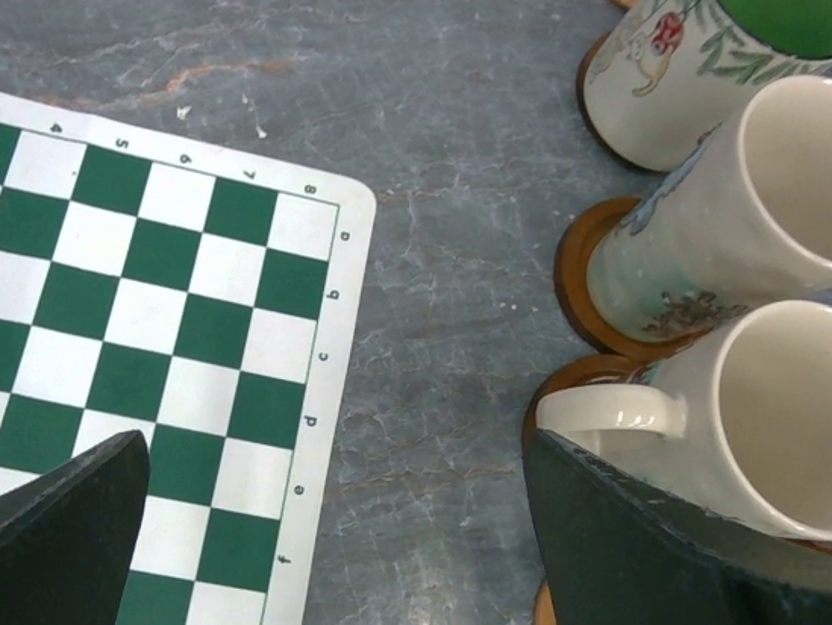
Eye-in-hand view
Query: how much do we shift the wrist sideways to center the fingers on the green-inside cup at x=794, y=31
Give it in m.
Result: It comes to 0.251 m to the right.
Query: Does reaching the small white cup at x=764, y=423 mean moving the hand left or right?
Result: Right, as far as I can tell.
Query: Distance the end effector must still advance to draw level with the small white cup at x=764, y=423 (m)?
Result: Estimated 0.091 m.
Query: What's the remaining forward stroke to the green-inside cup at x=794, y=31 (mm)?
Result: Roughly 287 mm ahead of the tips.
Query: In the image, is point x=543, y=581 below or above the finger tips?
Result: In the image, point x=543, y=581 is below the finger tips.
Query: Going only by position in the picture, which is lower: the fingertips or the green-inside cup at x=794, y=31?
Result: In the picture, the fingertips appear lower than the green-inside cup at x=794, y=31.
